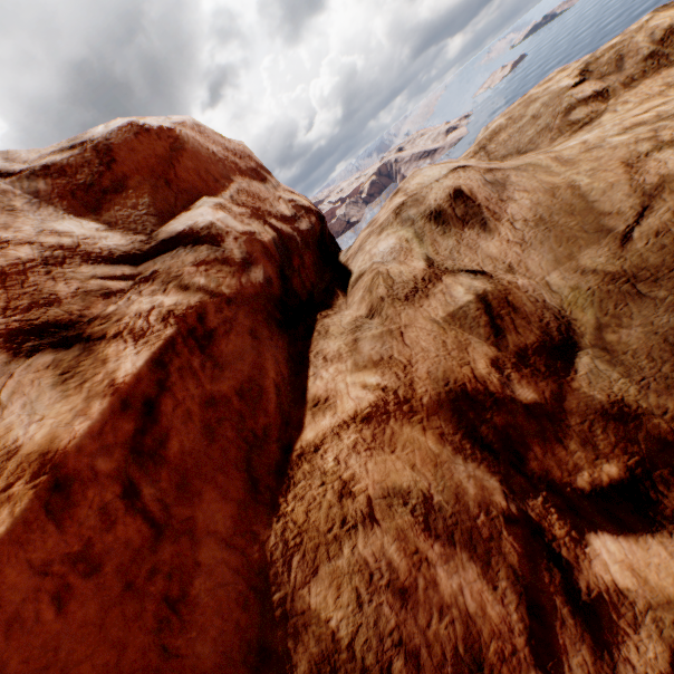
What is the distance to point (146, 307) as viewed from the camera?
9.99ft

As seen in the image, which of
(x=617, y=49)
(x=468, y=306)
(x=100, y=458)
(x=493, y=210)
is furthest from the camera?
(x=617, y=49)

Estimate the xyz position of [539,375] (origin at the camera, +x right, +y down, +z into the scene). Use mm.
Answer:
(1979, 376, 3443)

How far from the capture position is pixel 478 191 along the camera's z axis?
17.1 feet

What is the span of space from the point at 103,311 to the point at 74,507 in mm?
1589

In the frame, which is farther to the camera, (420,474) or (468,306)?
(468,306)

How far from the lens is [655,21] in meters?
5.91

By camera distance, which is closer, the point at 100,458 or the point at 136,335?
the point at 100,458

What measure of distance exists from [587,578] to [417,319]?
8.33ft

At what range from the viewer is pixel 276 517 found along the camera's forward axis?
2.57 metres

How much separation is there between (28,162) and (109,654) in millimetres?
5157

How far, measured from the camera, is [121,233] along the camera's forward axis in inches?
154

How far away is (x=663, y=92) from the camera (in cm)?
511

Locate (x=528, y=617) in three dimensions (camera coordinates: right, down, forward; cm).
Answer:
(126, 185, 230)

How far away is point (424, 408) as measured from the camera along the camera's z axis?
3157mm

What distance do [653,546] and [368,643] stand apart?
7.41ft

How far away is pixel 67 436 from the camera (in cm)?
211

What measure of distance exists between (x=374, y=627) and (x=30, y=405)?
2.45 metres

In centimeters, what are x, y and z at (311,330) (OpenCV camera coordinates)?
(-28, -7, 407)

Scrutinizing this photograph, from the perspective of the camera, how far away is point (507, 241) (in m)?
4.67

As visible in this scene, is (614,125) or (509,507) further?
(614,125)

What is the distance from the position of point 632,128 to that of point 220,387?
19.5 feet

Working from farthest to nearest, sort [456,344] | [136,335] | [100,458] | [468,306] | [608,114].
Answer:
1. [608,114]
2. [468,306]
3. [456,344]
4. [136,335]
5. [100,458]
